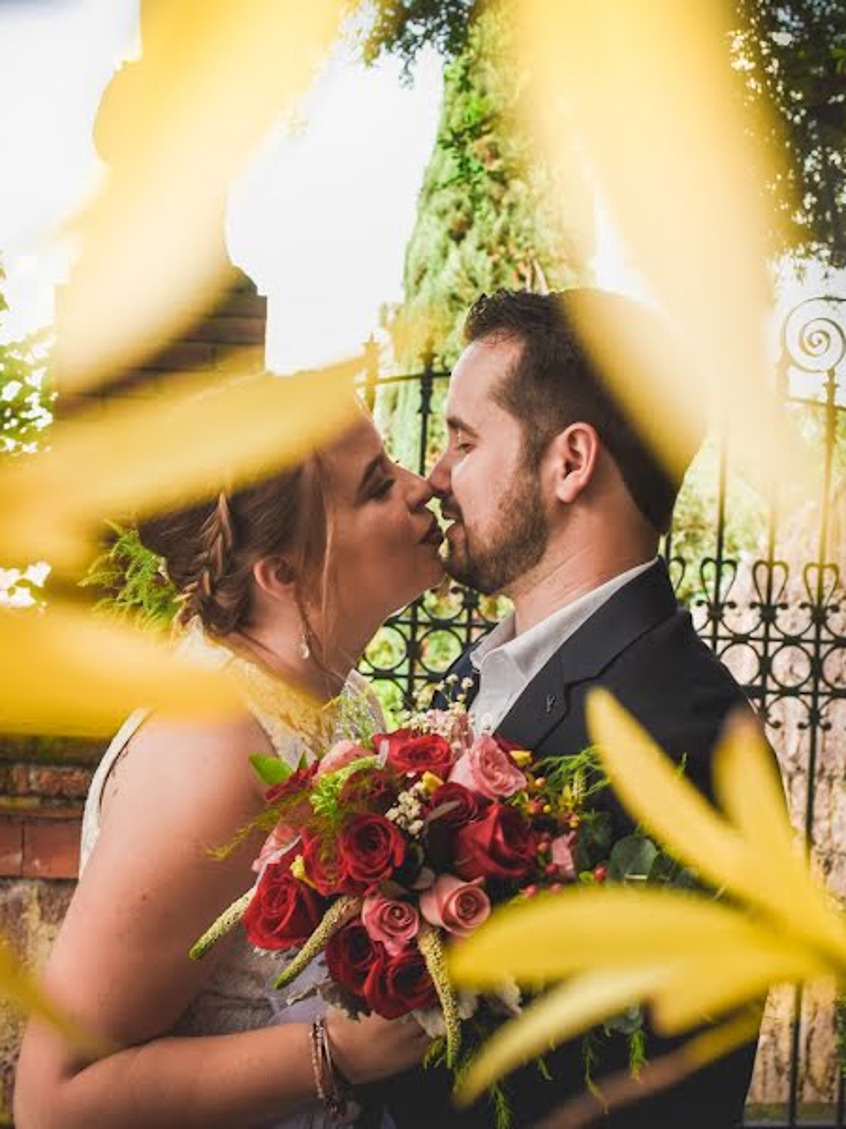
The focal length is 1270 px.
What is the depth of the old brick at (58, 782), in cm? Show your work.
Edges: (16, 774), (91, 779)
Physical span ≈ 15.3 cm
Span in pixels = √((91 − 16)² + (779 − 774)²) = 75 px
Distance = focal length × physical span / span in pixels = 1270 × 15.3 / 75 = 259.1 cm
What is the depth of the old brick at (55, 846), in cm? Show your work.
Edges: (50, 820), (50, 880)
Physical span ≈ 12.3 cm
Span in pixels = 880 − 820 = 60 px
Distance = focal length × physical span / span in pixels = 1270 × 12.3 / 60 = 260.4 cm
